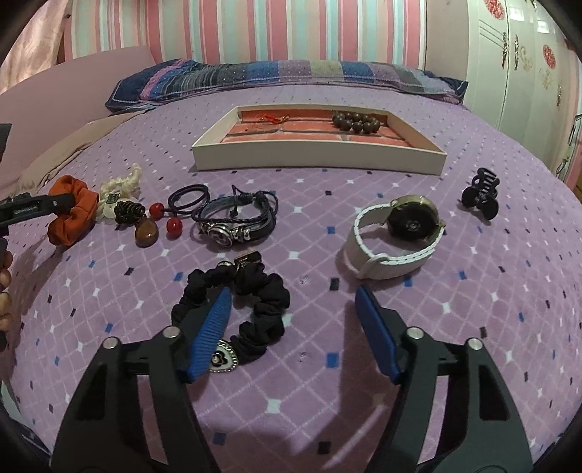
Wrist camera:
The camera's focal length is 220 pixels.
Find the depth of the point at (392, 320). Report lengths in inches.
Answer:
approximately 3.3 inches
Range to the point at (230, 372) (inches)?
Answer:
approximately 3.9 inches
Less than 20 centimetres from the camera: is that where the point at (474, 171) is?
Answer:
nope
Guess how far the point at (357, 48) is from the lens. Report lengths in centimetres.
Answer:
approximately 123.9 centimetres
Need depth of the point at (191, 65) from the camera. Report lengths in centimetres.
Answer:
approximately 120.4 centimetres
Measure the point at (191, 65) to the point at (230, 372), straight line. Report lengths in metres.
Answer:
approximately 1.844 metres
